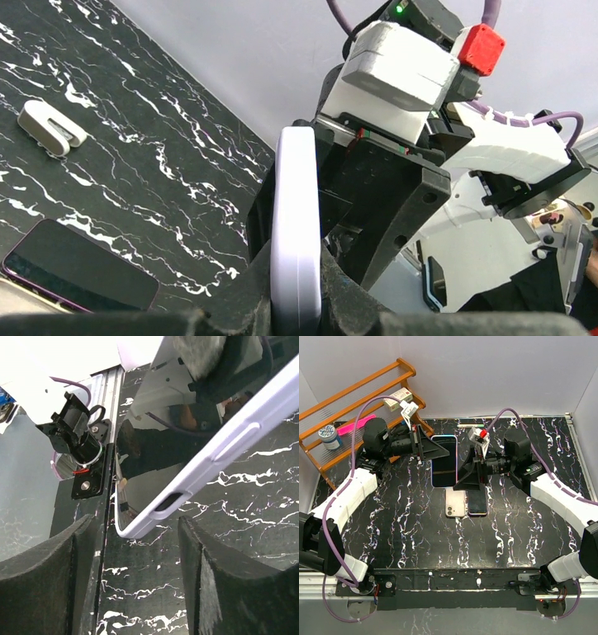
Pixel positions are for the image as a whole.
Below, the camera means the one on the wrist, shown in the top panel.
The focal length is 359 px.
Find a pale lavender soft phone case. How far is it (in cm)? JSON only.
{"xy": [295, 190], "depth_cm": 10.2}
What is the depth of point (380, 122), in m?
0.202
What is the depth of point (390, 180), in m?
0.214
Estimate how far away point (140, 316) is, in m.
0.034
